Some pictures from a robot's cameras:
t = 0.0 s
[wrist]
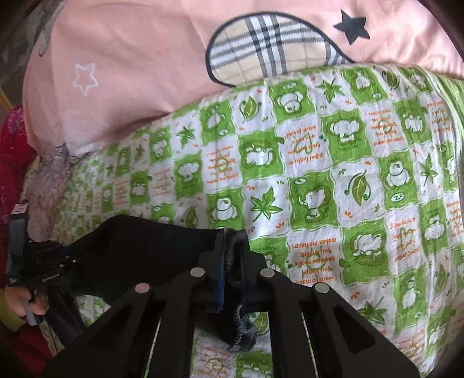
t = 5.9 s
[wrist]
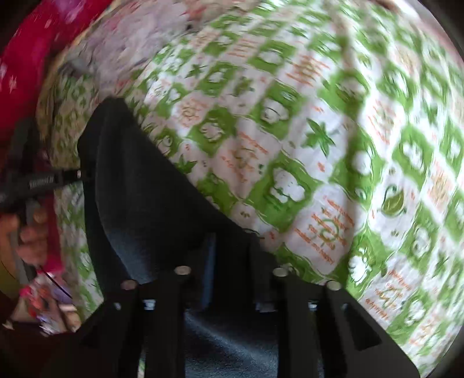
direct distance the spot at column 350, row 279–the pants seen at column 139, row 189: 15 centimeters.
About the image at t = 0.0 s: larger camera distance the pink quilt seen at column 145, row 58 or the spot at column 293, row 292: The pink quilt seen at column 145, row 58.
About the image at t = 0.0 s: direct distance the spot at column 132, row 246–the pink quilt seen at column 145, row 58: 22 centimeters.
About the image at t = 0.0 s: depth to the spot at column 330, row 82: 12 centimeters.
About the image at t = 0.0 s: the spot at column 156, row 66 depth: 16 centimeters.
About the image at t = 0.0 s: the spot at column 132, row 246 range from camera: 17 centimeters.
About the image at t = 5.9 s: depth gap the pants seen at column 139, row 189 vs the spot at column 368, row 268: 5 centimeters.
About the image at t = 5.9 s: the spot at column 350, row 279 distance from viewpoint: 8 centimeters.
